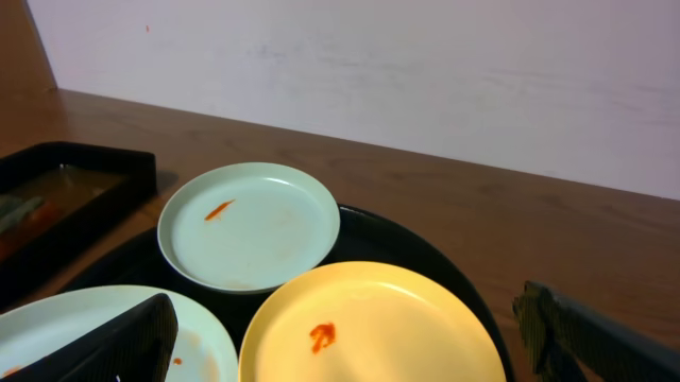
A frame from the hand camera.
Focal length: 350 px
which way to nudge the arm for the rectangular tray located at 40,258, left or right The answer is left.
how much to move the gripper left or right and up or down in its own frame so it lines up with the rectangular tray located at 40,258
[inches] It's 10.9 in left and 4.7 in down.
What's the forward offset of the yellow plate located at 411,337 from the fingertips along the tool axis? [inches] The yellow plate located at 411,337 is 5.1 in ahead.
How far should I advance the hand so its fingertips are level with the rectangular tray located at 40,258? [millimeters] Roughly 188 mm ahead of the tips.
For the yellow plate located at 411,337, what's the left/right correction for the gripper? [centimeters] Probably 5.9 cm right.
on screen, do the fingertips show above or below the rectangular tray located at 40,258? In the picture, the fingertips are below the rectangular tray located at 40,258.
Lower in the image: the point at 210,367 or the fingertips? In the image, the point at 210,367 appears lower than the fingertips.
